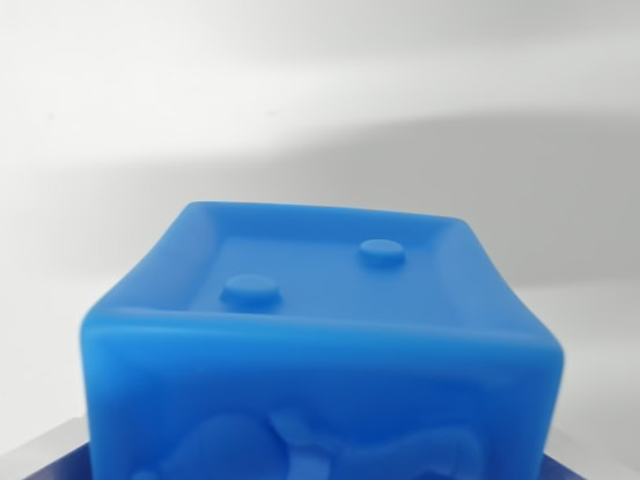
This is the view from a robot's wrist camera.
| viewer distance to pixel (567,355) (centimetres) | 21 |
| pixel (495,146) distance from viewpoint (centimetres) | 19 |
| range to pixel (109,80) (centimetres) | 18 |
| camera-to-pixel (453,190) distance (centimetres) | 19 |
